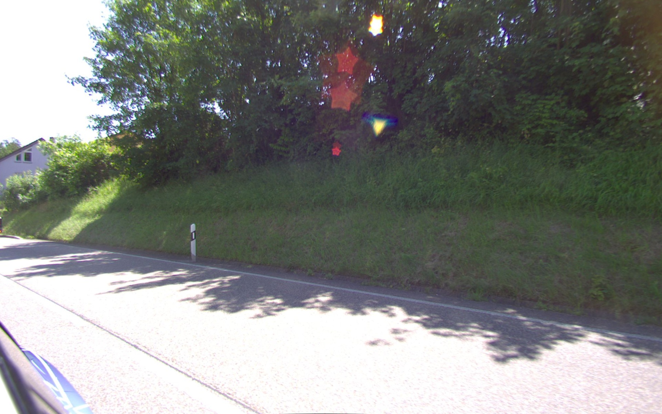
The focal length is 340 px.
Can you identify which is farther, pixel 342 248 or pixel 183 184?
pixel 183 184

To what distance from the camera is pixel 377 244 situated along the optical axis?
7805 mm

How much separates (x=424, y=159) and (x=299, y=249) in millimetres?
4128

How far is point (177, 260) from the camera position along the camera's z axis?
10508mm

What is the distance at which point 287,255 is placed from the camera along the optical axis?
355 inches

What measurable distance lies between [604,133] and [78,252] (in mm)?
16818

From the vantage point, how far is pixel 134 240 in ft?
46.3

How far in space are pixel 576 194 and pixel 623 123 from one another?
7.96ft

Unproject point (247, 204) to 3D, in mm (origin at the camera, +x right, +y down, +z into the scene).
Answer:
(-2773, -45, 12118)

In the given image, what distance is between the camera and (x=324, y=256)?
27.4 feet

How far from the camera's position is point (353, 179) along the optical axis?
1026cm

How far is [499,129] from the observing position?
9426 millimetres

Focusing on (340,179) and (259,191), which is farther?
(259,191)

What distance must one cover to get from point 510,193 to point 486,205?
57 centimetres

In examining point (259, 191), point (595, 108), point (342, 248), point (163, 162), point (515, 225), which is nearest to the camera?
point (515, 225)

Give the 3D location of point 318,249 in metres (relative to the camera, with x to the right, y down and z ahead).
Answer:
(-0.19, 1.07, 8.60)

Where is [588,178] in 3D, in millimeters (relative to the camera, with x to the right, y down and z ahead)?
(5072, -512, 6647)

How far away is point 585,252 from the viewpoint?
5.64 m

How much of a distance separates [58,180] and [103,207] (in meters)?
7.26

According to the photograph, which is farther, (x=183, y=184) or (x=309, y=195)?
(x=183, y=184)

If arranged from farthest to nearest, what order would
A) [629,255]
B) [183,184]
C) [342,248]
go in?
[183,184], [342,248], [629,255]

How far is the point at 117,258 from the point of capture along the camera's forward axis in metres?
11.1

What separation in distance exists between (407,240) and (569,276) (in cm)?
292
